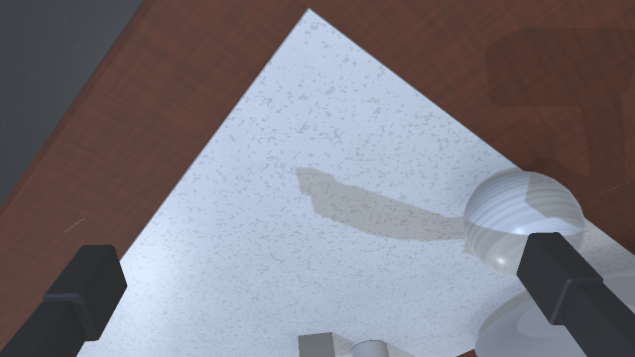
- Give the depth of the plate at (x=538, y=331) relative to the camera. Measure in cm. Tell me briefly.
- Its depth is about 39.3 centimeters.
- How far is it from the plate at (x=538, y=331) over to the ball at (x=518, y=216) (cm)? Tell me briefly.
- Looks like 28.3 centimeters.
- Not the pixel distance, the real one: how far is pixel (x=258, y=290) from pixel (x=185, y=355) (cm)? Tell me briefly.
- Roughly 13.1 centimeters.
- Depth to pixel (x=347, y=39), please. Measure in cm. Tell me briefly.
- Its depth is about 15.2 centimeters.
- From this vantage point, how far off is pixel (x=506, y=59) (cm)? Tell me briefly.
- 16.8 centimeters from the camera.
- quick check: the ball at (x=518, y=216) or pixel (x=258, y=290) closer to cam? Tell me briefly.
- It looks like the ball at (x=518, y=216) is nearer.
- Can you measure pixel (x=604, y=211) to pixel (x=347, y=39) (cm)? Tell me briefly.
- About 22.5 centimeters, straight-line.
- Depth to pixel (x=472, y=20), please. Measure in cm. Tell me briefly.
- Approximately 15.4 centimeters.
